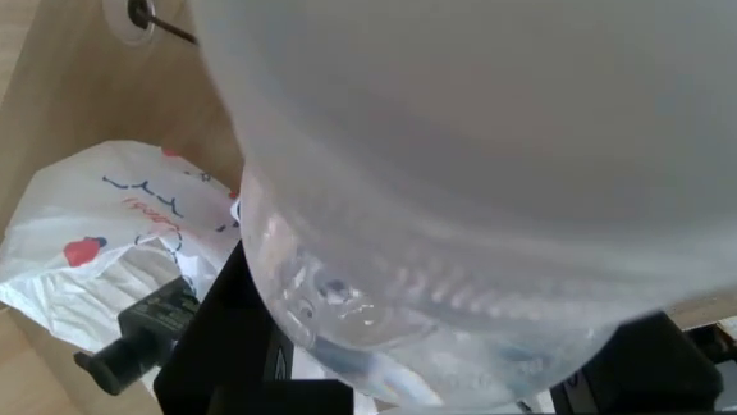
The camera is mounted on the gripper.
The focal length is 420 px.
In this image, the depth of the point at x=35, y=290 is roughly 13.4 inches.
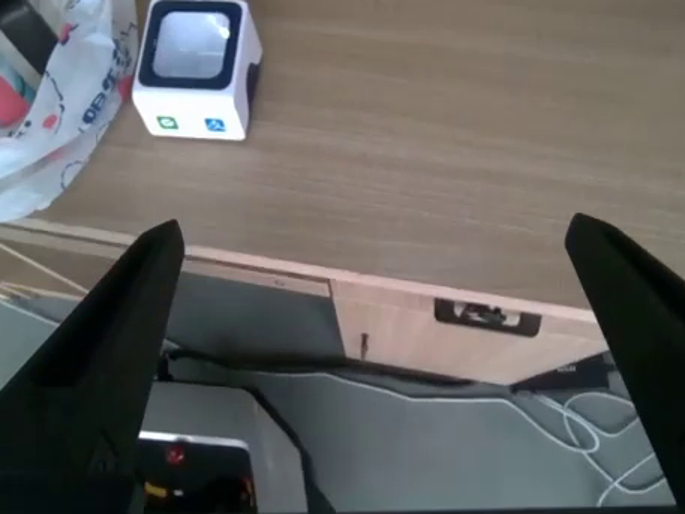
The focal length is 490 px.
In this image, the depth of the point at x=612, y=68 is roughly 18.9 inches.
